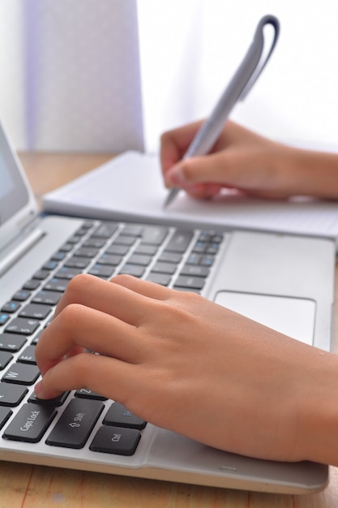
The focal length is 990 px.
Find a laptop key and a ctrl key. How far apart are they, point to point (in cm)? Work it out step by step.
Laptop key: pixel (75, 424), depth ≈ 35.5 cm
Ctrl key: pixel (116, 441), depth ≈ 34.8 cm
Offset across the image ≈ 1.6 cm
Depth offset = 35.5 - 34.8 = 0.7 cm
Distance = √(offset across the image² + depth offset²) = √(1.6² + 0.7²) = 1.7 cm
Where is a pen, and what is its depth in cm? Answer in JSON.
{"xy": [231, 96], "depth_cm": 57.6}
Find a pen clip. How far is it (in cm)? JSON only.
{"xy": [261, 44], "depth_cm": 56.0}
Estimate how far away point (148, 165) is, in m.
0.674
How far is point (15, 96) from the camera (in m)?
0.773
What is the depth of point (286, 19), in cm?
74.0
